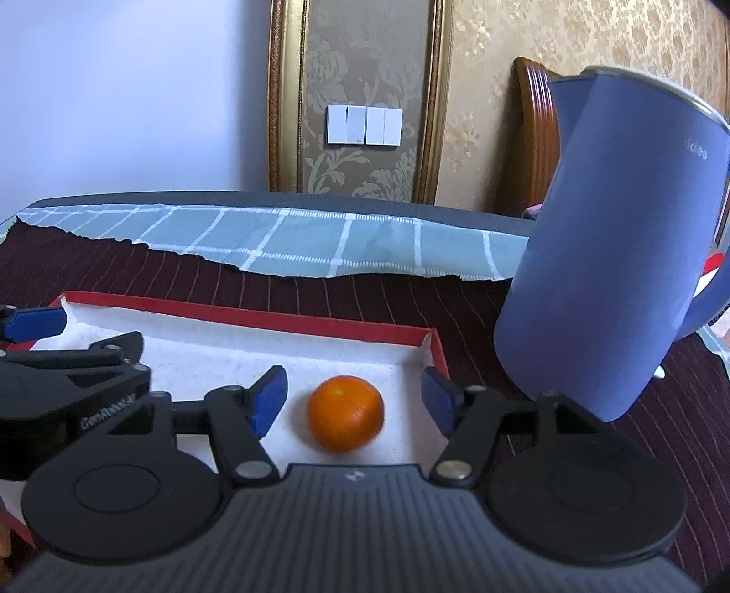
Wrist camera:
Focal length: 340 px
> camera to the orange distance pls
164 mm
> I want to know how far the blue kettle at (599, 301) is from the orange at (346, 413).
159 mm
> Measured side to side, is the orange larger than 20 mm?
yes
